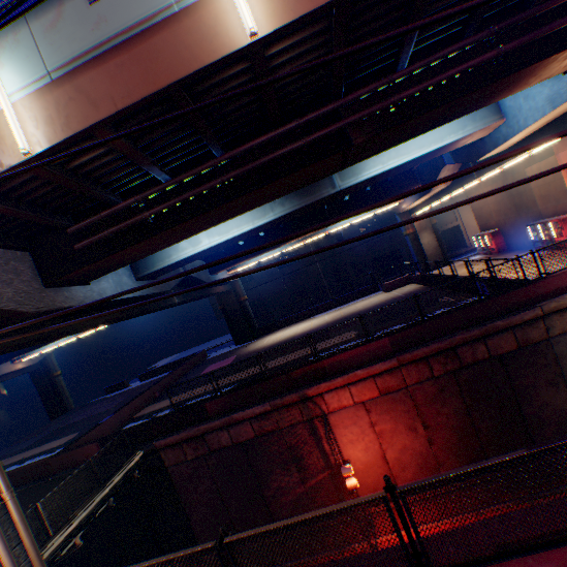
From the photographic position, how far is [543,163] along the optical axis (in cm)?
2185

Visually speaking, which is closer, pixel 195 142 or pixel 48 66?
pixel 48 66

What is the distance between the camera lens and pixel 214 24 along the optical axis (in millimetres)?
6233

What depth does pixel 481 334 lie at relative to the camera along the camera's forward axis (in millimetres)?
13824

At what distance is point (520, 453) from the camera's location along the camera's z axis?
3.72 meters

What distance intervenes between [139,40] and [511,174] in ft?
90.1

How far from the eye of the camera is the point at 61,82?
6588mm

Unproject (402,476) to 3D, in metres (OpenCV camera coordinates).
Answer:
(5.32, 8.71, 14.62)

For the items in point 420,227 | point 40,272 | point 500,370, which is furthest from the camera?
point 420,227

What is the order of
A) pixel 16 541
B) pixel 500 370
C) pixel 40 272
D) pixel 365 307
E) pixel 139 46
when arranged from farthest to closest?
pixel 365 307 > pixel 500 370 > pixel 40 272 > pixel 16 541 > pixel 139 46

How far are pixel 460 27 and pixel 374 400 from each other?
13101 mm

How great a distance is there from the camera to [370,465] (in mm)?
14751

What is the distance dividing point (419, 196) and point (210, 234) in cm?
1807

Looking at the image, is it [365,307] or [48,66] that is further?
[365,307]

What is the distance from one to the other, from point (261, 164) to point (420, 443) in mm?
13397

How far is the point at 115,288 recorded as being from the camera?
14.1 m

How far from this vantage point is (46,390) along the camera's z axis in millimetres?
39956

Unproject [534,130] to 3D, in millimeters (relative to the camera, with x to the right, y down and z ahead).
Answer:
(10632, -6438, 14424)

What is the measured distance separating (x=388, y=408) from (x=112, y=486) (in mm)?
12273

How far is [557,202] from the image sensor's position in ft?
72.0

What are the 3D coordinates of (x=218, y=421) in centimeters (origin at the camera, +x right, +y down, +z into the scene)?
(-305, 650, 1517)

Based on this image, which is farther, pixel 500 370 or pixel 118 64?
pixel 500 370

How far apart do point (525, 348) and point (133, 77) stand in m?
16.4
